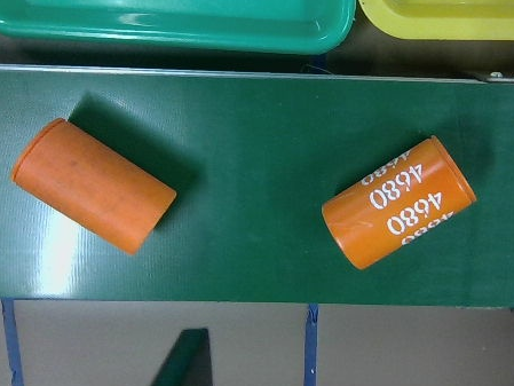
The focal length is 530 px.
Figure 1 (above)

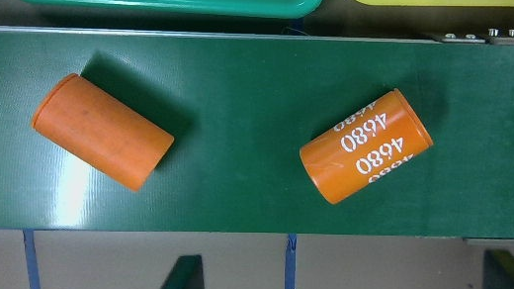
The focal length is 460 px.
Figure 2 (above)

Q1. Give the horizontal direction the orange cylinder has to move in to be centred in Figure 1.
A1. Right.

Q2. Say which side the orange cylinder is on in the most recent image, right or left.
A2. Left.

